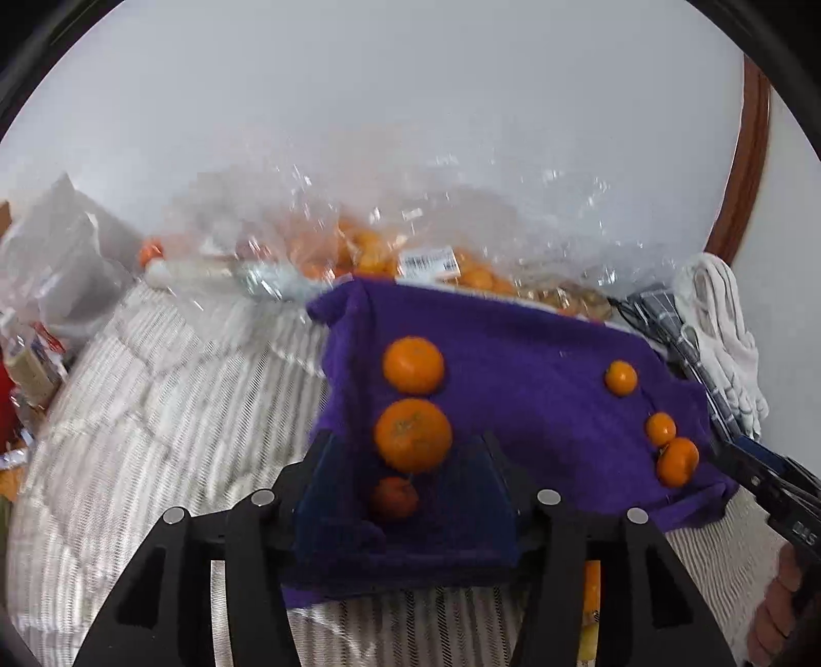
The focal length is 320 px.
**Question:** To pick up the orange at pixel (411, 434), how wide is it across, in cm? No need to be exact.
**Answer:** Around 4 cm across.

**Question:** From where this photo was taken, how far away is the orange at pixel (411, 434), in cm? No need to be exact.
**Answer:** Estimated at 15 cm.

